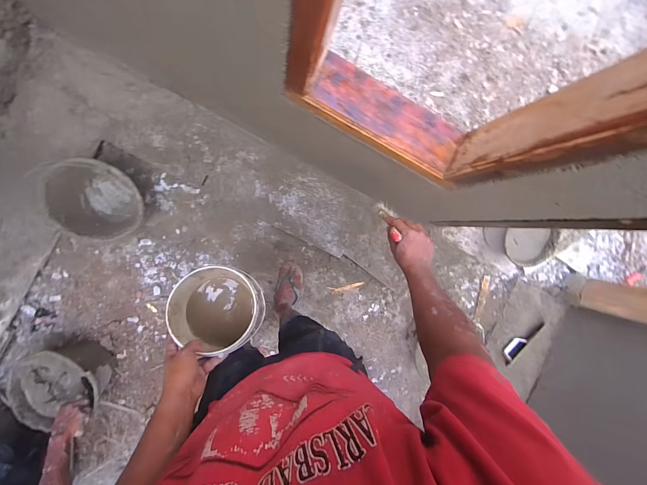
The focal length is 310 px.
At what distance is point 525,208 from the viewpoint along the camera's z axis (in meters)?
0.814

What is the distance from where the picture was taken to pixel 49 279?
124.6cm

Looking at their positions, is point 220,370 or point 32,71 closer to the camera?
point 220,370

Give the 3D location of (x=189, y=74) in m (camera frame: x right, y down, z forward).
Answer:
(-0.491, -0.618, 1.135)

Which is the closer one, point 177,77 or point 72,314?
point 177,77

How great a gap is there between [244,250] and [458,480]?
1.233 meters

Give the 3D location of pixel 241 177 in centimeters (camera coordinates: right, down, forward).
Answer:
(-33.8, -26.7, 127.6)

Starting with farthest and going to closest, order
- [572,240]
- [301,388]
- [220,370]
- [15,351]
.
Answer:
1. [572,240]
2. [15,351]
3. [220,370]
4. [301,388]

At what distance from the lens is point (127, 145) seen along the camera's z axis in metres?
1.186

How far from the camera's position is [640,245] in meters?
1.644

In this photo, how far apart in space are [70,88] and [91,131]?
7.24 inches

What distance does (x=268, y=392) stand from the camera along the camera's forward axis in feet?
1.374

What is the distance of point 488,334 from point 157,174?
1.687 meters

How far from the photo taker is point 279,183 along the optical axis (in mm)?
1292

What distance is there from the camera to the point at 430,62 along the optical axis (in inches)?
52.98

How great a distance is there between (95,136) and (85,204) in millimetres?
256

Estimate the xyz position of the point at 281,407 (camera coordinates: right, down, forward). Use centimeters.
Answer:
(-5.3, 20.9, 39.1)

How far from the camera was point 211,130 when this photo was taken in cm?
123.1

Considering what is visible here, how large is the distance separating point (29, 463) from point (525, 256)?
209.3 cm

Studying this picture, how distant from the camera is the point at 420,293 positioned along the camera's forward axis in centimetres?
59.0

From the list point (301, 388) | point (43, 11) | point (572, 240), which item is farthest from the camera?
point (572, 240)

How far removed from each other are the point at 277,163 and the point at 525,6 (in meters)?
1.301

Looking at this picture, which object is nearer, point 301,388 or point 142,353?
point 301,388
